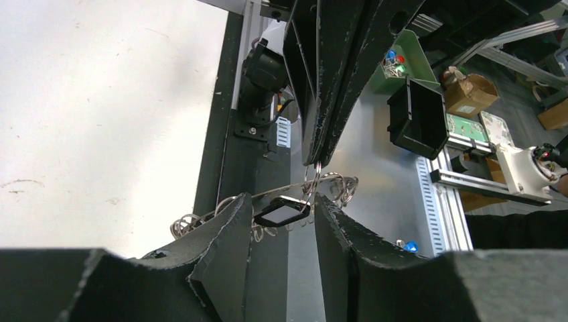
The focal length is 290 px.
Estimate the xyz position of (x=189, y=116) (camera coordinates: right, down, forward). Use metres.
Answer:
(-0.179, -0.087, 0.534)

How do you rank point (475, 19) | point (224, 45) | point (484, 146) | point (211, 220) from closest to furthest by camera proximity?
point (211, 220), point (224, 45), point (484, 146), point (475, 19)

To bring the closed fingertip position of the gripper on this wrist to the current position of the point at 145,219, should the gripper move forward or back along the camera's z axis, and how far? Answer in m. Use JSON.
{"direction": "forward", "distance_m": 0.282}

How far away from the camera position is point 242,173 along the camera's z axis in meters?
0.53

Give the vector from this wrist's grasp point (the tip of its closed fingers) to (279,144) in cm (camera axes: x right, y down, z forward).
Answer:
(-1.4, -5.7, 43.2)

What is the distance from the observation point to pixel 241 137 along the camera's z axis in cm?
55.2

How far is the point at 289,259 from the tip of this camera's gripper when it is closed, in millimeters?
368

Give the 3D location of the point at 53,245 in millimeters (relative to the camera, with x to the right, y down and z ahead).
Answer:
(-305, 107, 376)

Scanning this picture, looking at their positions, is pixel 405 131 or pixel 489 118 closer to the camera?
pixel 405 131

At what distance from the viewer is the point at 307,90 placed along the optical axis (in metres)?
0.17

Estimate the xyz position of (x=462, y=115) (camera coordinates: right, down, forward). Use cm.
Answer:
(147.9, -40.7, 243.6)

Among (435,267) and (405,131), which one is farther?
(405,131)

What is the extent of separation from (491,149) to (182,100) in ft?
2.74

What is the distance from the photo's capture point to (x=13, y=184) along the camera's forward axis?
38.8cm

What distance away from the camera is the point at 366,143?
67.8 centimetres

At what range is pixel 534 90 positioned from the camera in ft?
10.51

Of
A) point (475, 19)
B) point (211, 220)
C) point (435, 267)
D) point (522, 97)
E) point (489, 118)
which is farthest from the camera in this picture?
point (522, 97)

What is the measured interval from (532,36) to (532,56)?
29.4cm

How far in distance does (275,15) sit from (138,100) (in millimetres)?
421

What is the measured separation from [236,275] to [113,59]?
1.860 ft

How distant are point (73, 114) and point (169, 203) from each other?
0.21 m

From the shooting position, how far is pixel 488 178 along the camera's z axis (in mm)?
802

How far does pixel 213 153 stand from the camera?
1.703 feet

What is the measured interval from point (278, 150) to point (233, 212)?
463mm

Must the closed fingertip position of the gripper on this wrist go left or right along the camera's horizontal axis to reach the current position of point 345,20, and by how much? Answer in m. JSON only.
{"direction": "right", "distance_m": 0.026}

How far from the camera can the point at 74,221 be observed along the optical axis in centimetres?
39.6

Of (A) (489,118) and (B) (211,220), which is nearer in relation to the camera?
(B) (211,220)
